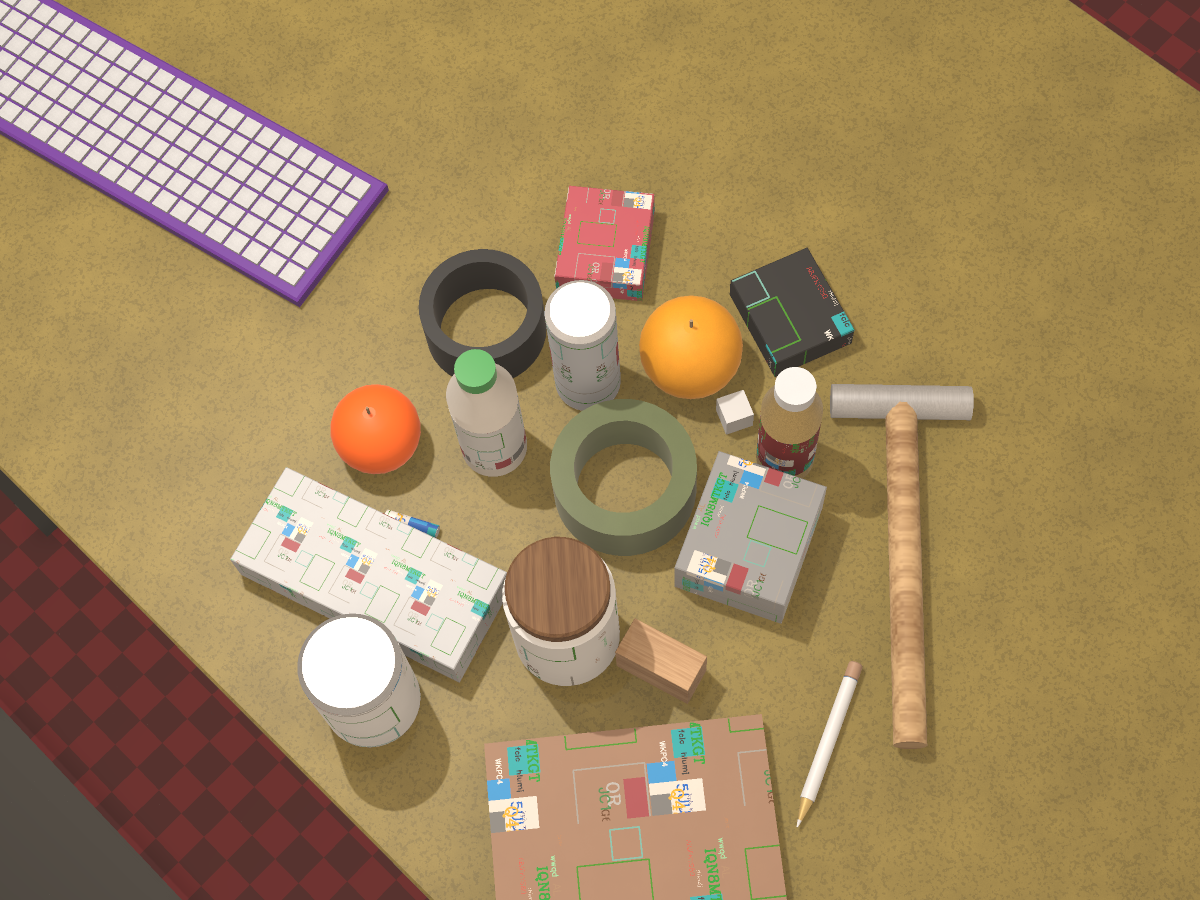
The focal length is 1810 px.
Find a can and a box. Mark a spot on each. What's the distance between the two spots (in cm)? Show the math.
Can: pixel (583, 343), depth ≈ 133.6 cm
Box: pixel (791, 311), depth ≈ 145.3 cm
Difference across the image ≈ 16.9 cm
Depth difference = 145.3 − 133.6 = 11.7 cm
Distance = √(difference across the image² + depth difference²) = √(16.9² + 11.7²) = 20.6 cm
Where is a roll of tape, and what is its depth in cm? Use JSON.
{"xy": [472, 278], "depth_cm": 148.2}
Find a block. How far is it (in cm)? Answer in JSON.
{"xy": [734, 412], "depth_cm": 142.7}
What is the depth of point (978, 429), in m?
1.438
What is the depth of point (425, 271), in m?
1.511
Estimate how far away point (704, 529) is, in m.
1.365
